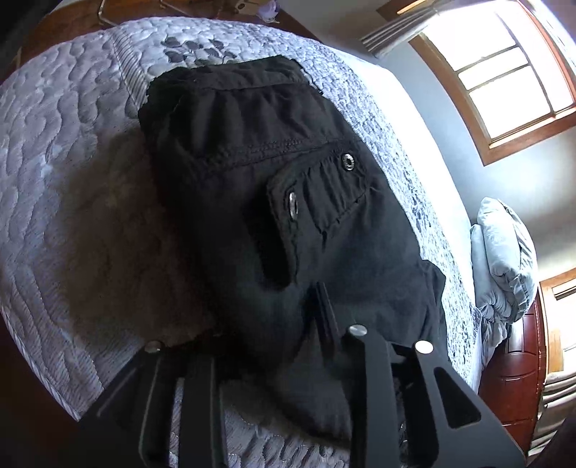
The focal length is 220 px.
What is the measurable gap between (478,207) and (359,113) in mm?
2119

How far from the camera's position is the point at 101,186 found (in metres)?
0.090

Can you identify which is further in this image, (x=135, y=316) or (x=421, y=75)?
(x=421, y=75)

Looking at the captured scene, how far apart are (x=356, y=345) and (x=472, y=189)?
2.310m

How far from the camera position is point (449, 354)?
15.30 inches

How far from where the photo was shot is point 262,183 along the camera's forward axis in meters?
0.103

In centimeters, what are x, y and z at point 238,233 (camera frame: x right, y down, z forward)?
(-2.2, -0.1, 9.4)

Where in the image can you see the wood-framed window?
(504, 79)

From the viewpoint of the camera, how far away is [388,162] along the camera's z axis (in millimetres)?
378

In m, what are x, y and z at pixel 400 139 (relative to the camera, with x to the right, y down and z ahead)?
(0.328, -0.289, 0.552)

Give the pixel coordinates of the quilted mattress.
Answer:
[72, 202]

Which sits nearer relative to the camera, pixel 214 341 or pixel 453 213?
pixel 214 341

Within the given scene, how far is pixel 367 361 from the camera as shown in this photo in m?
0.062

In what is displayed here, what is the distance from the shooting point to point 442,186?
2.807 feet

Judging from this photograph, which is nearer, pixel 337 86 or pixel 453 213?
pixel 337 86

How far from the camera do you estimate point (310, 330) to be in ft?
0.356

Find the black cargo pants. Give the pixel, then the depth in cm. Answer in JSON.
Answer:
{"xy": [274, 202], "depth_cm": 10.2}

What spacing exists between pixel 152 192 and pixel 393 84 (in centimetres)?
130.1

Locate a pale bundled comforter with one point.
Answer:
[504, 259]

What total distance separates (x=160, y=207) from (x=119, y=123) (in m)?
0.069

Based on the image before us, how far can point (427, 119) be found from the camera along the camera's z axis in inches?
56.43
